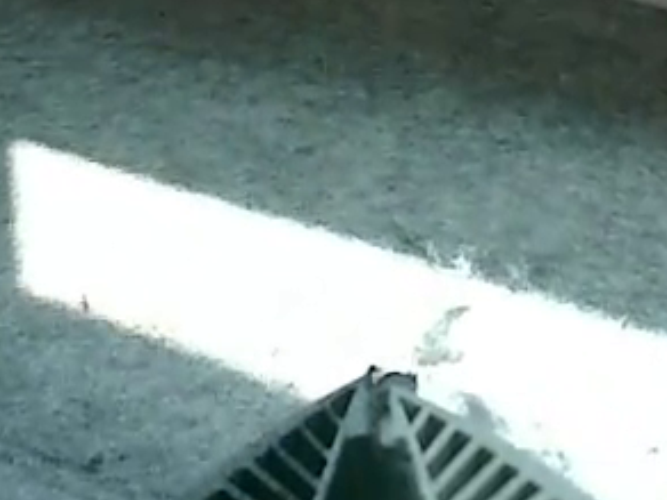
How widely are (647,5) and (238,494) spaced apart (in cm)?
38.4

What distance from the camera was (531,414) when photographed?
0.279 metres

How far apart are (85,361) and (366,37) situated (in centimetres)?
18.4

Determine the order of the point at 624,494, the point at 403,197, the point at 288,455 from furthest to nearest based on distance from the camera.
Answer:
the point at 403,197 > the point at 624,494 > the point at 288,455

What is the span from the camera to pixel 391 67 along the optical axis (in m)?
0.392

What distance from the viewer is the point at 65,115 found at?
14.20 inches

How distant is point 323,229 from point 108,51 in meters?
0.120

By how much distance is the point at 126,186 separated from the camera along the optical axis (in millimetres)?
337

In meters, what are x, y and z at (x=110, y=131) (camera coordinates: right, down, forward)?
(-0.074, -0.040, 0.356)

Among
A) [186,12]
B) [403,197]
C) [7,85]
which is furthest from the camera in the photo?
[186,12]

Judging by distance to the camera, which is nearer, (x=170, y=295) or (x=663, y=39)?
(x=170, y=295)

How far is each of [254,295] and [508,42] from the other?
0.561ft

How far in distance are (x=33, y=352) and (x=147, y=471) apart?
0.051 meters

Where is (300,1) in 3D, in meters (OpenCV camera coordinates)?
(-0.013, -0.101, 0.422)

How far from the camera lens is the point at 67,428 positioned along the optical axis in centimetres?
27.1

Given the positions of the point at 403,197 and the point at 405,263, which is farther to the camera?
the point at 403,197

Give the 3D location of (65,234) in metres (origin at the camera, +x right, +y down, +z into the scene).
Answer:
(-0.080, -0.005, 0.320)

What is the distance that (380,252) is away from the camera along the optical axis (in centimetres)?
32.1

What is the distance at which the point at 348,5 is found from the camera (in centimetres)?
42.2

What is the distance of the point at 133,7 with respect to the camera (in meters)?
0.410

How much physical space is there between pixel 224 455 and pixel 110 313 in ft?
0.192

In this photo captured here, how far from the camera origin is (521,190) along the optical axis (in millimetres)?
346

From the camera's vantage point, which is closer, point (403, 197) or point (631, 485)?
point (631, 485)
